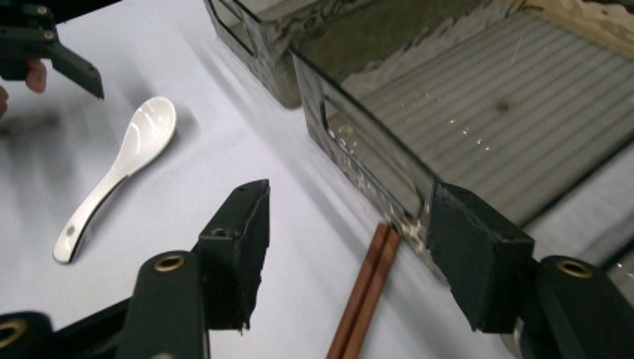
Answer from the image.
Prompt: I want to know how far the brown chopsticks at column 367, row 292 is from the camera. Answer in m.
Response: 0.174 m

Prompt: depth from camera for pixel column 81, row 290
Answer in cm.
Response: 20.1 cm

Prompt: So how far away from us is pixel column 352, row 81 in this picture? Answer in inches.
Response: 9.7 in

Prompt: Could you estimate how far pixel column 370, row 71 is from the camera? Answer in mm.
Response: 249 mm

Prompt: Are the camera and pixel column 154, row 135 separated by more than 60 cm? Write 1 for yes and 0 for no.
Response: 0

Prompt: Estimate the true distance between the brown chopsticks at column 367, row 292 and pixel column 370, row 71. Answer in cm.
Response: 16.4 cm

